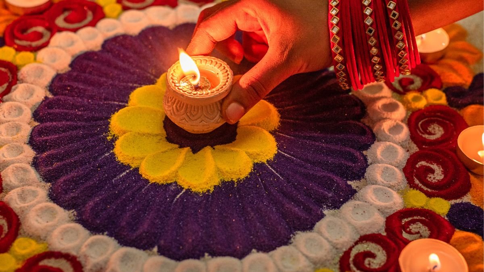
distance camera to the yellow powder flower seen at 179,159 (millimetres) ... 581
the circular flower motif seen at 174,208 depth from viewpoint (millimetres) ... 557
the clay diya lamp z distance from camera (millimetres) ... 555
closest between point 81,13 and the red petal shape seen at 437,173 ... red petal shape seen at 437,173
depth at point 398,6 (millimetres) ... 581
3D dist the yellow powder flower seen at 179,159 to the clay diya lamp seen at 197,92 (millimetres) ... 59
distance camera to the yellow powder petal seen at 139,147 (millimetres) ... 589
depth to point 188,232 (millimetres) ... 543
